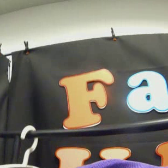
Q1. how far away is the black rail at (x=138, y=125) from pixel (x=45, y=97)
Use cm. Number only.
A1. 65.6

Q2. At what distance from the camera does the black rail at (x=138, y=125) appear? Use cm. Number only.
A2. 24.8

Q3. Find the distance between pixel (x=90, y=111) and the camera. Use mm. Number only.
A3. 777

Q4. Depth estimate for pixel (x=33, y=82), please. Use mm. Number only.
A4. 912

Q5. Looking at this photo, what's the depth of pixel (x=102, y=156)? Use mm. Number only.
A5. 674

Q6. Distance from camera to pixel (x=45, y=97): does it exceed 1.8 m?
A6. no

